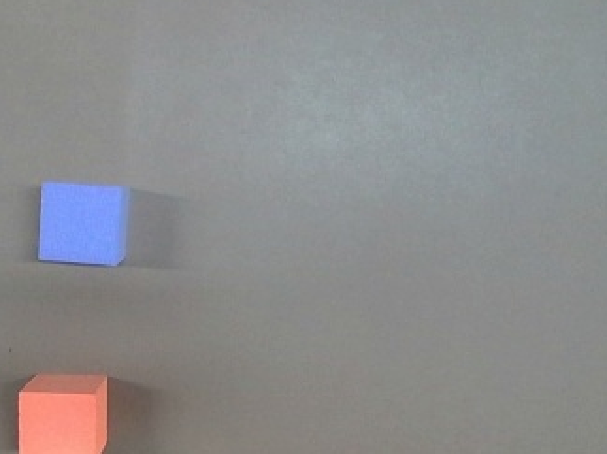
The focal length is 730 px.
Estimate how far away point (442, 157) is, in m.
0.60
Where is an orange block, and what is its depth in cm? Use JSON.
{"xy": [61, 407], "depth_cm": 58.0}
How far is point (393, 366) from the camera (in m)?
0.63
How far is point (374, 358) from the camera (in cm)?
63.0
